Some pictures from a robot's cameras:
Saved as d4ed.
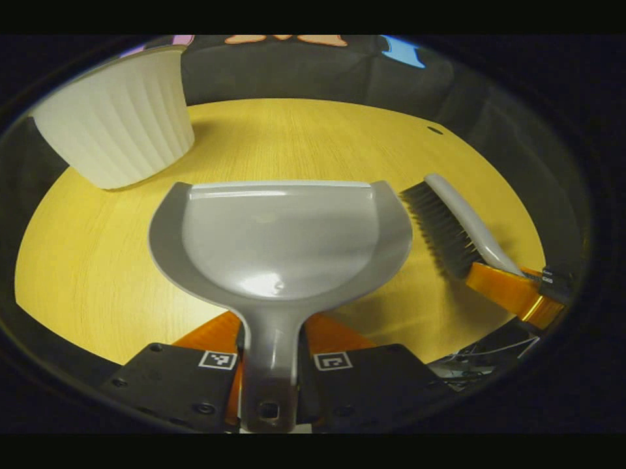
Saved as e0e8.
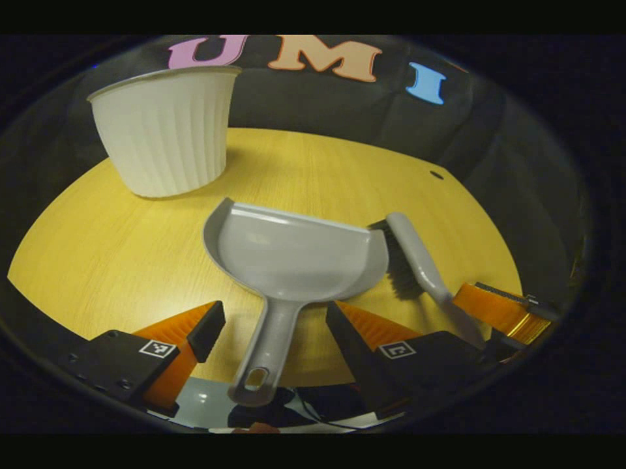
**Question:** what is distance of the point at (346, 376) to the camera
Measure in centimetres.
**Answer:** 13.8 centimetres

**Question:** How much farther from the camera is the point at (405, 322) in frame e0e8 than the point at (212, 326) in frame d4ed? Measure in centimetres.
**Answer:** 9.2 centimetres

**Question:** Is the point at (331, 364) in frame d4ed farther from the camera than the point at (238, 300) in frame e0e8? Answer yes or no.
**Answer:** No

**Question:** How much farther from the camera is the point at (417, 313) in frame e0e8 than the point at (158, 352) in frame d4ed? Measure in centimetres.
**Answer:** 14.0 centimetres

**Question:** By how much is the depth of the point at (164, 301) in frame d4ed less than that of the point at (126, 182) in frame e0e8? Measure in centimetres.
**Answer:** 6.9 centimetres

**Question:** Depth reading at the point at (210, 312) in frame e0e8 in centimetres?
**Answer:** 11.2 centimetres

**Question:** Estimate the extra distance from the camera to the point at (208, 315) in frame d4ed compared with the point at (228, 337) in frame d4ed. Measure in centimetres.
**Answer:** 3.5 centimetres

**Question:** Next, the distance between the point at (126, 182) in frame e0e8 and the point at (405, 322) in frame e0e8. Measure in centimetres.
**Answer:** 40.0 centimetres

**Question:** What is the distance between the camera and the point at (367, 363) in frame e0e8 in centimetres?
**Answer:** 7.5 centimetres

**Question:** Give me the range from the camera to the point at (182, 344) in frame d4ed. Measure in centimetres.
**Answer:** 7.1 centimetres

